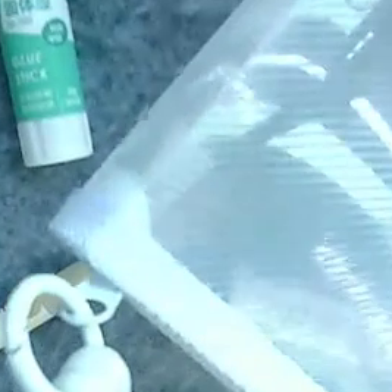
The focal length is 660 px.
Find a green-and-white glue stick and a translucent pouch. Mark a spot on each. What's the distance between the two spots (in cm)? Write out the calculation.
Green-and-white glue stick: pixel (34, 52), depth: about 17.2 cm
Translucent pouch: pixel (354, 226), depth: about 19.9 cm
Difference in the image plane: about 10.2 cm
Depth difference = 19.9 - 17.2 = 2.7 cm
Straight-line distance = sqrt(difference in the image plane^2 + depth difference^2) = sqrt(10.2^2 + 2.7^2) = 10.6 cm
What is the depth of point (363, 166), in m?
0.194
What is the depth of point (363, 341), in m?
0.209
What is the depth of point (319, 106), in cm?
18.9
